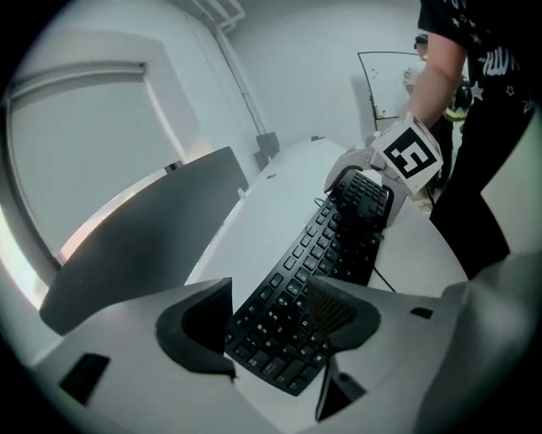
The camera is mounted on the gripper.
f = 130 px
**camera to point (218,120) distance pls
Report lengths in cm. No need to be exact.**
around 63 centimeters

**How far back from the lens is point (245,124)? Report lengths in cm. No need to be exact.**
around 104 centimeters

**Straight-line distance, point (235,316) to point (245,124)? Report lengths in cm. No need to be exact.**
around 136 centimeters

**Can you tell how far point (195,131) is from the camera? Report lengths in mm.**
around 505 millimeters

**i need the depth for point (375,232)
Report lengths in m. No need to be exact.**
around 0.19 meters

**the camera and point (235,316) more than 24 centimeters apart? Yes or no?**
no

